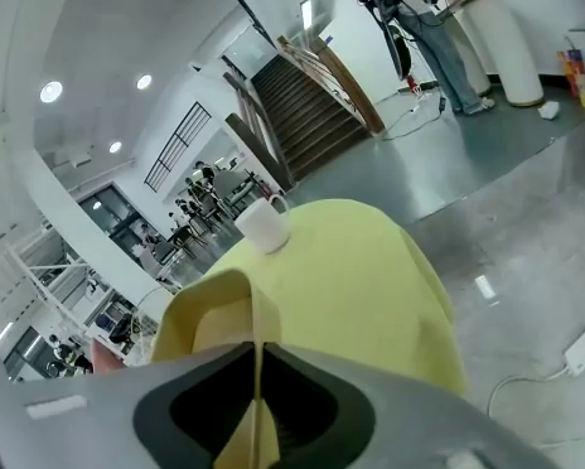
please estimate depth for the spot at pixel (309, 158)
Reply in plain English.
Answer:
From where the picture was taken, the spot at pixel (309, 158) is about 2.67 m away.
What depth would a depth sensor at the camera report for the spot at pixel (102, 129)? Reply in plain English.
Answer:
The spot at pixel (102, 129) has a depth from the camera of 3.97 m.
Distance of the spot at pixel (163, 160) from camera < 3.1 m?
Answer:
no
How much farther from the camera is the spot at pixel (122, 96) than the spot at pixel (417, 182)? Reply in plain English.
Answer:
With the spot at pixel (417, 182) set to zero depth, the spot at pixel (122, 96) sits at 2.74 m.
